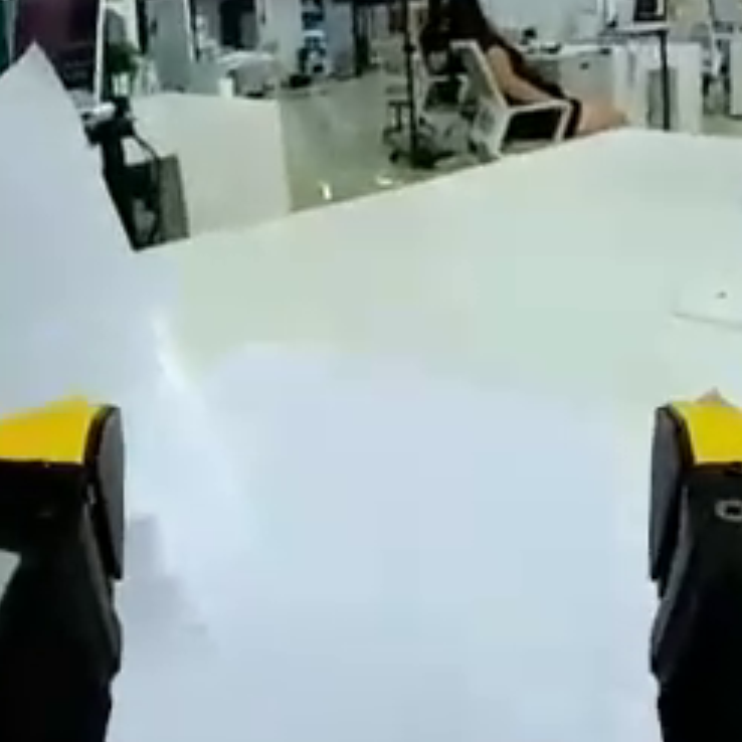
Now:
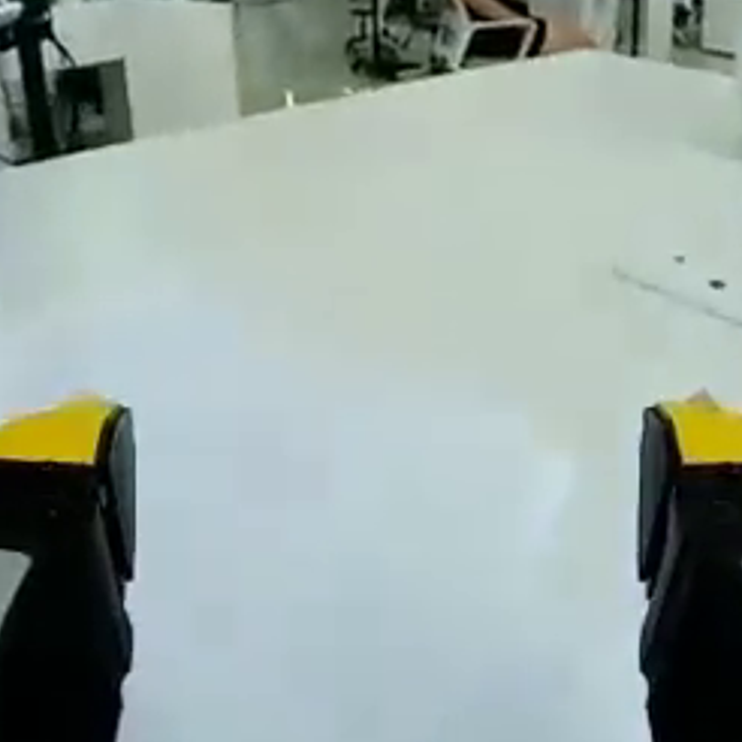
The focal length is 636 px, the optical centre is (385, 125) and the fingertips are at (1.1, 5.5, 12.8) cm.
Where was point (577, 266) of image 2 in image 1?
[623, 310]
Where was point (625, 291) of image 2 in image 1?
[668, 325]
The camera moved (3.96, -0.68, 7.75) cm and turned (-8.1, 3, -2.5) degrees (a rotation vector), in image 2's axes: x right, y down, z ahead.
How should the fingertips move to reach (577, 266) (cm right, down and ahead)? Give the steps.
Match in image 1: (623, 310)
Lens distortion: too large to triangulate
Depth by eye ≈ 35.4 cm
Right of the camera ≈ 11.3 cm
Down from the camera ≈ 8.3 cm
Offset = (right, down, depth) - fingertips = (11.3, 8.3, 35.4) - (1.1, 5.5, 12.8) = (10.2, 2.8, 22.6) cm
Is that point where the fingertips would close? no
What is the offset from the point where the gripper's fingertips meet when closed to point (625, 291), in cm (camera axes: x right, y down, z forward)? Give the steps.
Match in image 1: (668, 325)
Lens distortion: too large to triangulate
Depth by eye ≈ 32.2 cm
Right of the camera ≈ 13.2 cm
Down from the camera ≈ 9.1 cm
Offset = (right, down, depth) - fingertips = (13.2, 9.1, 32.2) - (1.1, 5.5, 12.8) = (12.1, 3.6, 19.4) cm
Is that point where the fingertips would close? no
